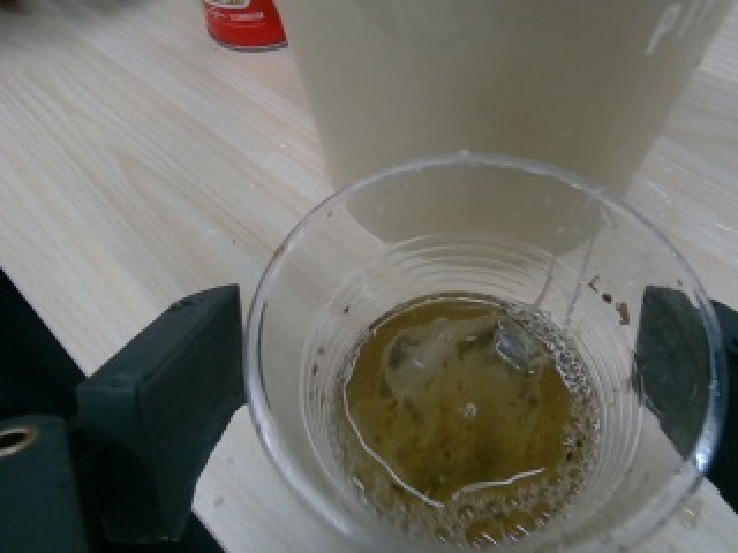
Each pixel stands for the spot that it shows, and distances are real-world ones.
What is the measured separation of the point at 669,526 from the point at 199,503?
0.453ft

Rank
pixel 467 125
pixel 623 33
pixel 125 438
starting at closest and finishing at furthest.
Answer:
pixel 125 438 → pixel 623 33 → pixel 467 125

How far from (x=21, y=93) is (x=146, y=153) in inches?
3.81

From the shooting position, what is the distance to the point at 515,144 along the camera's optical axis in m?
0.137

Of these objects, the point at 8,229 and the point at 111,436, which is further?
the point at 8,229

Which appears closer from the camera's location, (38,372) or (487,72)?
(487,72)

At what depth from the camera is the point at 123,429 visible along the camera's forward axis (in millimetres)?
65

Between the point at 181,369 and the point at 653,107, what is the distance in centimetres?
14.0

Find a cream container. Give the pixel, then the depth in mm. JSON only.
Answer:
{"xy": [494, 81], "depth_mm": 122}

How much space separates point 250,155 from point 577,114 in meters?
0.154

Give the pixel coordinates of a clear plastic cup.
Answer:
(460, 425)

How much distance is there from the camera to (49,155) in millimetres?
247

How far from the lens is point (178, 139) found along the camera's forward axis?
24.5 cm

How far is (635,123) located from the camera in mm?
138

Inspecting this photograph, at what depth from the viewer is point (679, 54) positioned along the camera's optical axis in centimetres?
12.1

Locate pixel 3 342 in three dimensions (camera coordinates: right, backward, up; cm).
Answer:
(-15.4, -21.9, -2.8)

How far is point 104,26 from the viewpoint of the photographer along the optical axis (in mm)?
307

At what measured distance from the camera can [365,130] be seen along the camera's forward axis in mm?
162

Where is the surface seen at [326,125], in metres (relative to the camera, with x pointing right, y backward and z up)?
(-0.015, -0.184, 0.055)
